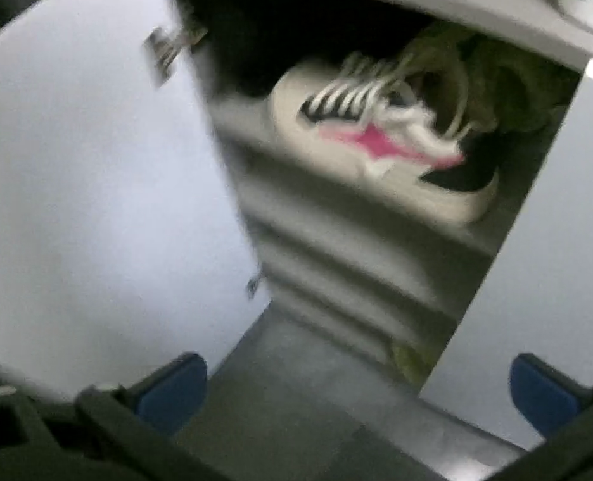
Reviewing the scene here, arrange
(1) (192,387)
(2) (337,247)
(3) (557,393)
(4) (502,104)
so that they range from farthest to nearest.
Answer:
(2) (337,247) > (4) (502,104) > (1) (192,387) > (3) (557,393)

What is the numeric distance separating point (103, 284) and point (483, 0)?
1.556 feet

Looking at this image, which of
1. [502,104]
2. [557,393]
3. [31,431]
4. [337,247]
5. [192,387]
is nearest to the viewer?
[31,431]

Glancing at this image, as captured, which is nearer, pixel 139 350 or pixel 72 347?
pixel 72 347

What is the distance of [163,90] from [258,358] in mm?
777

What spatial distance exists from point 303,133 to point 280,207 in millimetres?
243

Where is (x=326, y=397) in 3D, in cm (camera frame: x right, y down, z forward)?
(6.3, 35.8, 103.4)

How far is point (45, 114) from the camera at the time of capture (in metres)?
0.357

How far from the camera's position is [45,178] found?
0.388 m

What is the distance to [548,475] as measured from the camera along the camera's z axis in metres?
0.059

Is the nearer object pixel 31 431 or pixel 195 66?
pixel 31 431

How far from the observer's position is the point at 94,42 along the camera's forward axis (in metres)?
0.361

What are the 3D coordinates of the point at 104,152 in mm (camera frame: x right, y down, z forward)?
(-192, -86, 435)

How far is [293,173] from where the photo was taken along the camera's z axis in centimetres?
68.5

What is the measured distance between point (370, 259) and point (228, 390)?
2.061 feet

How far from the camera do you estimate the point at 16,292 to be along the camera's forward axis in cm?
40.8

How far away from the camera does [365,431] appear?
3.221ft

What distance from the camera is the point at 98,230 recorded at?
0.475m

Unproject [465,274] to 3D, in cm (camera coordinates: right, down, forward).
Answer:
(21.1, 4.3, 56.5)

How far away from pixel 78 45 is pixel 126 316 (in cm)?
34.6

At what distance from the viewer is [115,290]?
540 mm

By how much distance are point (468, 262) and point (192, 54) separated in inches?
16.38

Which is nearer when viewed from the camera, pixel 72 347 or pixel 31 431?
pixel 31 431
